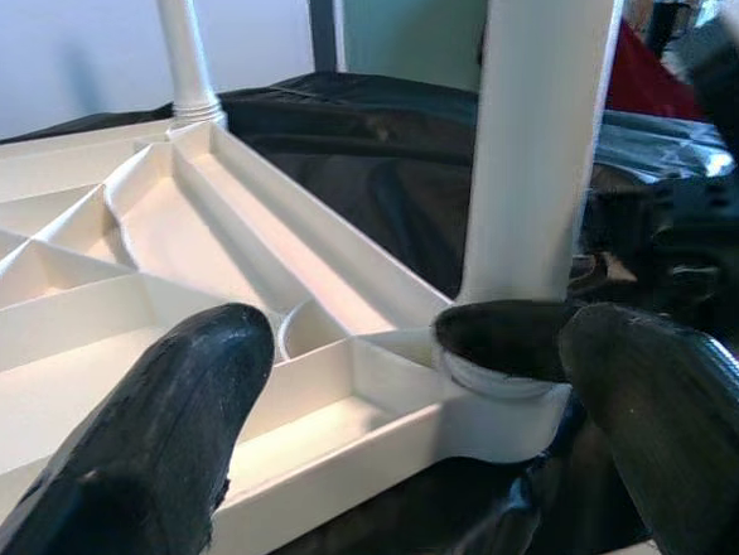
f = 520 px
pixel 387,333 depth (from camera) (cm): 22
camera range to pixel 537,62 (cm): 14
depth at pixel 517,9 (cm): 14
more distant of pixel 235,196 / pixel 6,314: pixel 235,196
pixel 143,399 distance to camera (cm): 7
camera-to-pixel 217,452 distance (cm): 8
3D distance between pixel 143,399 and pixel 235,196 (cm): 35
